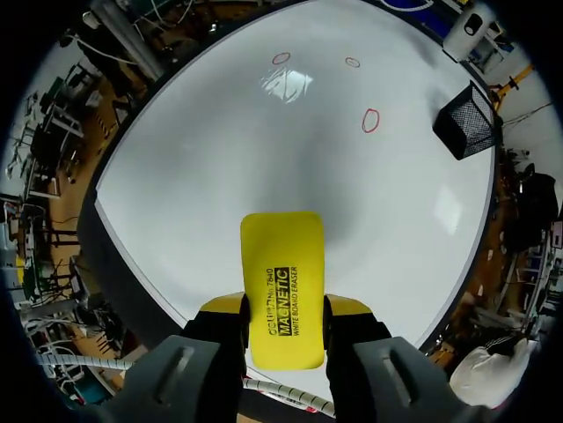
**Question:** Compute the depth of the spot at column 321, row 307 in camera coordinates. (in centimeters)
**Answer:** Roughly 8.9 centimeters

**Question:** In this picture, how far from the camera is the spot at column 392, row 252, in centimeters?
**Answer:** Roughly 18.5 centimeters

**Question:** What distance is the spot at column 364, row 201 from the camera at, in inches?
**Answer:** Roughly 7.5 inches

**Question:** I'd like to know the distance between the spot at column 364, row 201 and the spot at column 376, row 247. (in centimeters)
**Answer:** Roughly 5.3 centimeters

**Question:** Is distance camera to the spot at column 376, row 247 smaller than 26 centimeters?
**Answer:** Yep

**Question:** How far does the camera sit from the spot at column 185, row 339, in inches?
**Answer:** Roughly 2.1 inches

